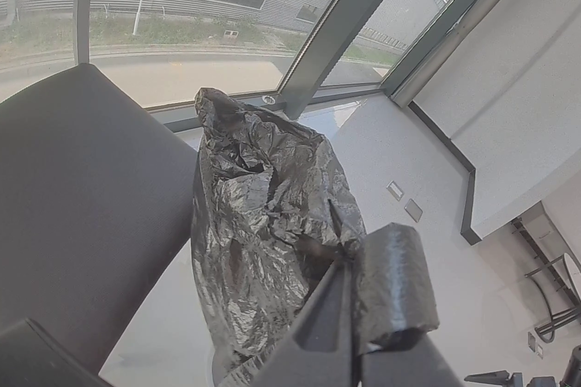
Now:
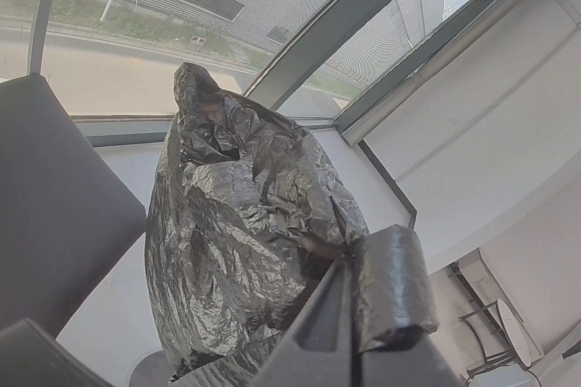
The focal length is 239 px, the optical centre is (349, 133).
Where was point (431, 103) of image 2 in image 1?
[478, 54]
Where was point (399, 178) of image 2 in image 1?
[454, 136]
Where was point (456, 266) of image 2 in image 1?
[518, 222]
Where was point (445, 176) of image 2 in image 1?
[501, 128]
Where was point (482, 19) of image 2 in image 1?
out of view
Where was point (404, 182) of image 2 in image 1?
[459, 140]
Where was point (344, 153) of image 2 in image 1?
[394, 118]
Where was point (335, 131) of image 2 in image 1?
[384, 95]
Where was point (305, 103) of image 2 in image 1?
[349, 72]
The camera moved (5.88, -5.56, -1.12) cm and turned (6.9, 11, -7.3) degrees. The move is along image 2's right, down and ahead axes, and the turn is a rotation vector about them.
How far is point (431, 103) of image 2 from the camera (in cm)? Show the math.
Same point in image 1: (478, 54)
Lens distortion: too large to triangulate
Depth: about 256.4 cm
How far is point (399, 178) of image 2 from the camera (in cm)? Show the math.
Same point in image 1: (454, 136)
Lens distortion: small
Corrected for the turn = (454, 136) rotated by (-6.9, -11, 7.3) degrees = (401, 174)
Shift in y = 174 - 178 = -4 px, too small to triangulate
Depth: about 275.8 cm
